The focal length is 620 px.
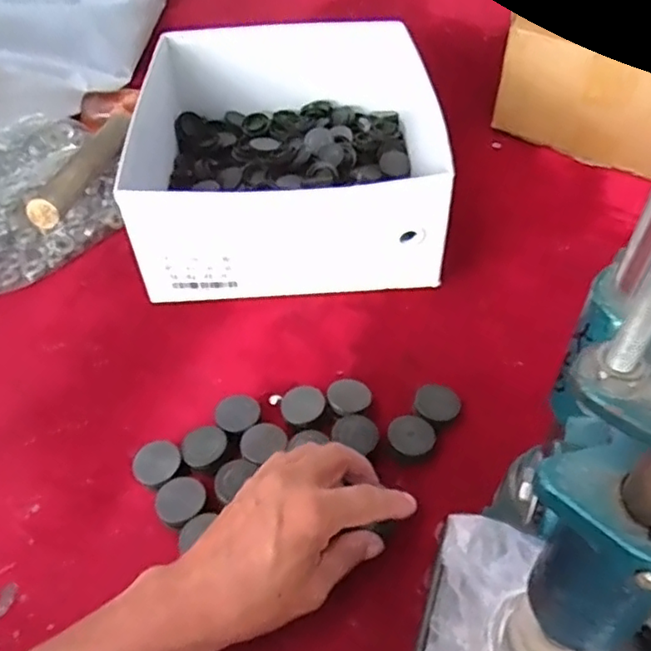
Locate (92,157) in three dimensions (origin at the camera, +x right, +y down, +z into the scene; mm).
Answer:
(-238, -171, 629)

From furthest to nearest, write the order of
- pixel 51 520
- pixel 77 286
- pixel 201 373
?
pixel 77 286 > pixel 201 373 > pixel 51 520

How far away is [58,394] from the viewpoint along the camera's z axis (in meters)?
0.494

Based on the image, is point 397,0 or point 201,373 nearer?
point 201,373

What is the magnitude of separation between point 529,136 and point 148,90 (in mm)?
423

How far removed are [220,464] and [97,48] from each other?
0.669m

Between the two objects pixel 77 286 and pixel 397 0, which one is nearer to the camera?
pixel 77 286

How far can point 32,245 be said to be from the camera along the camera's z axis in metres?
0.613

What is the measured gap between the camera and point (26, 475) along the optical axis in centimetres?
45.1

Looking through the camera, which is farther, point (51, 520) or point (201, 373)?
point (201, 373)

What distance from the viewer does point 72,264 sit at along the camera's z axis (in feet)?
1.963

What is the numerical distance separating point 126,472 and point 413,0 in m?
0.878

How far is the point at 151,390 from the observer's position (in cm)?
49.2

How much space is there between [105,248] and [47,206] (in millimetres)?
86

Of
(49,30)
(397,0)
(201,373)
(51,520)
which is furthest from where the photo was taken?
(397,0)

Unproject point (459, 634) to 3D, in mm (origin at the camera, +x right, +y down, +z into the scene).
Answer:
(72, 167, 333)

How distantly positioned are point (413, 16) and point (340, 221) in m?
0.614

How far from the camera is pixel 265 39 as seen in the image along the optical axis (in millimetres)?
690

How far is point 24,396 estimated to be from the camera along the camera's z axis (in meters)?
0.496

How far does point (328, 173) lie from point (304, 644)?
0.439 m

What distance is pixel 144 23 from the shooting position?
878mm

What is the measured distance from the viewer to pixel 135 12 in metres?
0.852

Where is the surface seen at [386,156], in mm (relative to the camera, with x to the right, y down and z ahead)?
(68, -188, 684)
